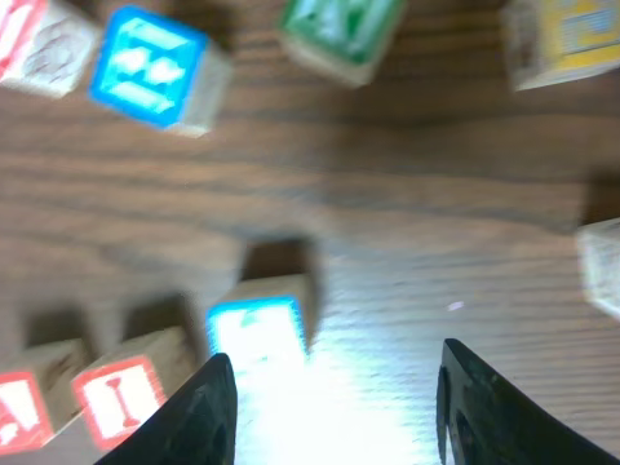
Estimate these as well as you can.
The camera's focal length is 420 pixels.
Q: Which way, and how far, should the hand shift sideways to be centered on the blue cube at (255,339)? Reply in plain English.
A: The side offset from the fingertips to the blue cube at (255,339) works out to 2.3cm to the left.
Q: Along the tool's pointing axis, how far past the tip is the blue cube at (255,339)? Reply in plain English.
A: The approach depth from the fingertips to the blue cube at (255,339) is about 4.0cm.
